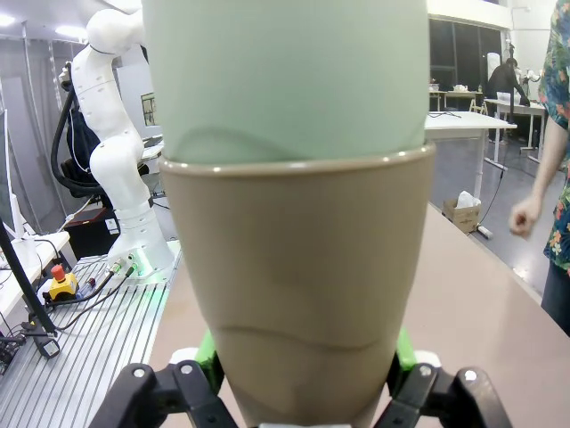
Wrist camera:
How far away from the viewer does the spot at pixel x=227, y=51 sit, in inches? 2.1 inches
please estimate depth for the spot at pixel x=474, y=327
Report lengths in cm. 38.0 centimetres
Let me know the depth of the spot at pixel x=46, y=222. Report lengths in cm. 363.1 centimetres
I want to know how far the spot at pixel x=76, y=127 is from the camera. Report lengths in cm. 235.3 centimetres
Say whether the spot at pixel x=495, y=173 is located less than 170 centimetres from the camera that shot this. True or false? false
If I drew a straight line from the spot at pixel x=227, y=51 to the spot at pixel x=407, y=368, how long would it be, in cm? 10.9 centimetres
